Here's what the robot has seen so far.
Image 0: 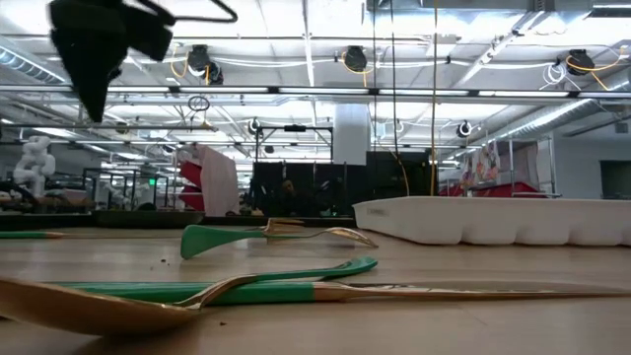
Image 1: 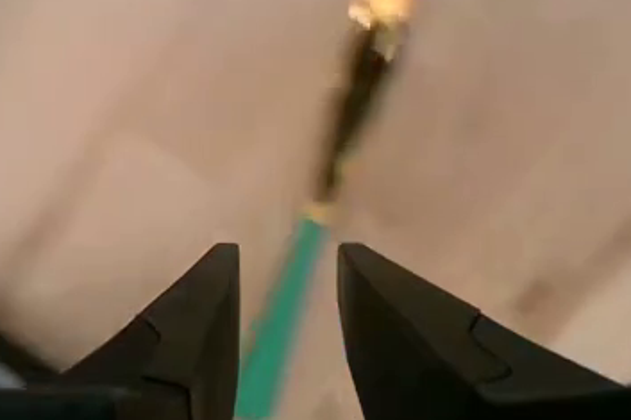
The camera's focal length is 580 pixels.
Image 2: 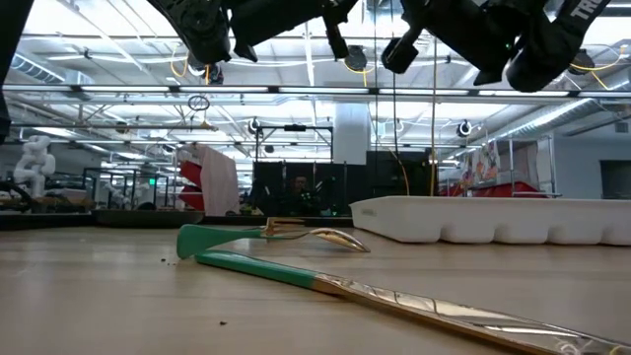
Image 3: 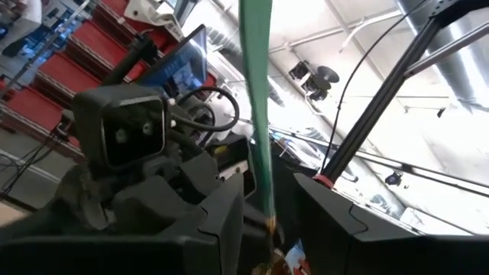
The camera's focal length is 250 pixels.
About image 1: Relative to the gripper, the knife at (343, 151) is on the right.
